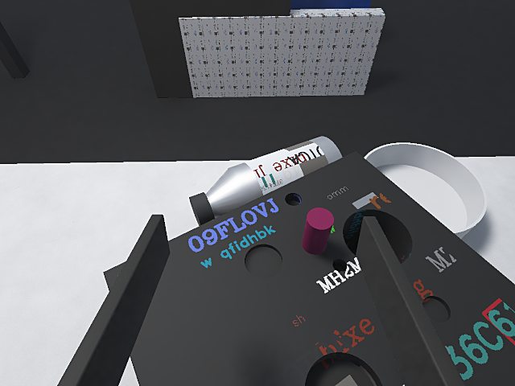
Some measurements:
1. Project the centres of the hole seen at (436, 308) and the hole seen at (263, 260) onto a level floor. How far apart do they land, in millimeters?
around 97 mm
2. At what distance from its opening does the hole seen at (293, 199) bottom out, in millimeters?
around 9 mm
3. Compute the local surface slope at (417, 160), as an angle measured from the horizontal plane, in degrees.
around 87°
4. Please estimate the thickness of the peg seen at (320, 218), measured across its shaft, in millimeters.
around 15 mm
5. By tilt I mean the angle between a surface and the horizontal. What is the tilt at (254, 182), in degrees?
around 24°
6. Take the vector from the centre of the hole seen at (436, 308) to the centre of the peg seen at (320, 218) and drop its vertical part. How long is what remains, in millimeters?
around 74 mm
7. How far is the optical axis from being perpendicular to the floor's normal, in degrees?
around 50°
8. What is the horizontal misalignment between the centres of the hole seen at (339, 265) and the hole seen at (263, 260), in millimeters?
around 45 mm
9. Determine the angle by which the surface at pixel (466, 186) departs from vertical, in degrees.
around 3°
